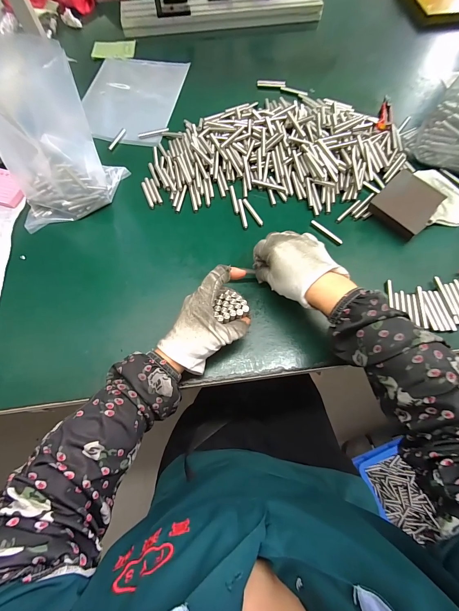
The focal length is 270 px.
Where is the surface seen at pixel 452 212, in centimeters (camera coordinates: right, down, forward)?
(35.9, -15.0, 44.3)

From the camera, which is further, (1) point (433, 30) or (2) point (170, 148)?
(1) point (433, 30)

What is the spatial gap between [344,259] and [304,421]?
1.004 ft

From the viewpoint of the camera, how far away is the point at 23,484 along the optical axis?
0.758 ft

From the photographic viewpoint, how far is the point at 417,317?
369 millimetres

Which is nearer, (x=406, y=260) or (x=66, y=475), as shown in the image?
(x=66, y=475)

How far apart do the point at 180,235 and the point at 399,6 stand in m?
0.941

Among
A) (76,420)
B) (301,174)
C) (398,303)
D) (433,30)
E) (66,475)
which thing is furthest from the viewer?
(433,30)

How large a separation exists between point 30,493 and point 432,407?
348 millimetres

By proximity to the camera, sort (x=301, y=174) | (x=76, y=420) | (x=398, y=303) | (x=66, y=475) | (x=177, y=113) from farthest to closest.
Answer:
(x=177, y=113) > (x=301, y=174) > (x=398, y=303) > (x=76, y=420) > (x=66, y=475)

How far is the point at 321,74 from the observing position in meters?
0.664

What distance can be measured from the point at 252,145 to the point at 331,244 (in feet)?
0.755

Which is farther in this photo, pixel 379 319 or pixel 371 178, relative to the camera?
pixel 371 178

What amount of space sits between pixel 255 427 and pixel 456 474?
34.0cm

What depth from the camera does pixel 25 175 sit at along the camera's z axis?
0.405 meters

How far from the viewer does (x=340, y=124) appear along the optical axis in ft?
1.597

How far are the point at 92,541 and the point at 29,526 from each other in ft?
0.181

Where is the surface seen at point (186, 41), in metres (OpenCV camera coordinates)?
(-0.110, -0.679, 0.705)

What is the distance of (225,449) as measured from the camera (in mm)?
469

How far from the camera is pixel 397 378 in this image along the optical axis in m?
0.251

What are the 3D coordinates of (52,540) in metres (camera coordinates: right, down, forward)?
(-0.131, 0.175, 0.204)

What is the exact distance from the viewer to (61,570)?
0.660 feet

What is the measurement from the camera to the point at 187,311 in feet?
1.024
